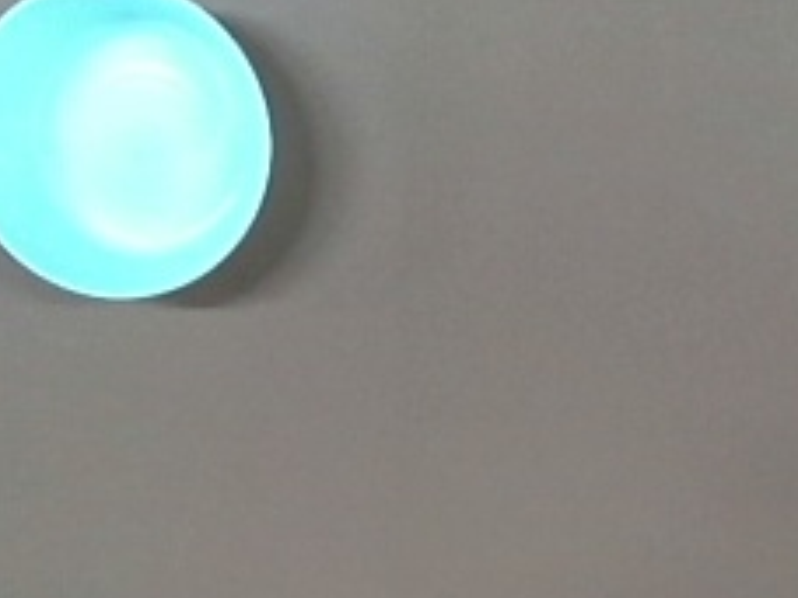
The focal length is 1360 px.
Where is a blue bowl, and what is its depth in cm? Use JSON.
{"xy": [113, 124], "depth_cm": 54.8}
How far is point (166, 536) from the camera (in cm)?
58.5
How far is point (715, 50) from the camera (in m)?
0.540
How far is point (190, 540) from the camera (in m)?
0.585
